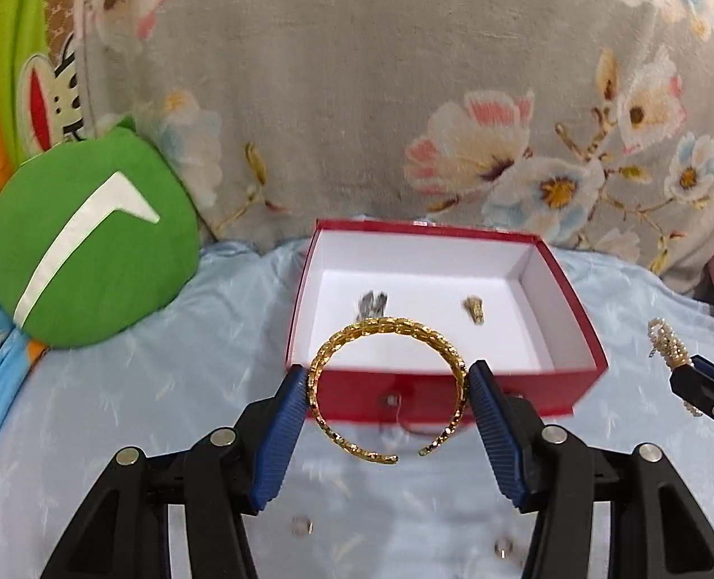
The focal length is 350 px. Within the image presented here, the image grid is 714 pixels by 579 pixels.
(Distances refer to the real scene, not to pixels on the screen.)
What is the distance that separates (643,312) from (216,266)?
0.747 metres

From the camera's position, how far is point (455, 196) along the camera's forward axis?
50.7cm

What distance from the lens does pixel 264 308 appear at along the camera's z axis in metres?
0.451

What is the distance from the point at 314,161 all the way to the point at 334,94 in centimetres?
10.4

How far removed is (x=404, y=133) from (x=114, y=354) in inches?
19.47

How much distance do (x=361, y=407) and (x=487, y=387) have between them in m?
0.245

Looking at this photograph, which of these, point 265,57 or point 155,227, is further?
point 155,227

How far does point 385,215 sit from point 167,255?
344 millimetres

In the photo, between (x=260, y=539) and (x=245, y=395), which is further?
(x=245, y=395)

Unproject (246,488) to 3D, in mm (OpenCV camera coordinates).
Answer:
(-25, 43, 64)

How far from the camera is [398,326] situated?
136mm

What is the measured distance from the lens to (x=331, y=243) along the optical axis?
489 millimetres

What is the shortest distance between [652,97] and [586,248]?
330 millimetres

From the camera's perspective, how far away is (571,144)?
0.416m

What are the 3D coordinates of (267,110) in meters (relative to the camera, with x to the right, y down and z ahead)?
(-0.122, -0.236, 0.406)

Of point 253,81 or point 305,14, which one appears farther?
point 253,81

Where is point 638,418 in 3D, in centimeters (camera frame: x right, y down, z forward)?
(36.4, 17.7, 32.1)

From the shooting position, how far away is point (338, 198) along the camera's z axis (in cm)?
52.0

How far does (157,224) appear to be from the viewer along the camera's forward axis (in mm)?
436

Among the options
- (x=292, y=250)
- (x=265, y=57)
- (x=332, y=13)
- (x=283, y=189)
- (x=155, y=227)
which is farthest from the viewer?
(x=292, y=250)

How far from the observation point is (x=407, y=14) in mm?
311

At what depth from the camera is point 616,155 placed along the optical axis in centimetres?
41.6

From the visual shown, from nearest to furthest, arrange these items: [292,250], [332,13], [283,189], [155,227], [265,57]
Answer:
[332,13] → [265,57] → [155,227] → [283,189] → [292,250]
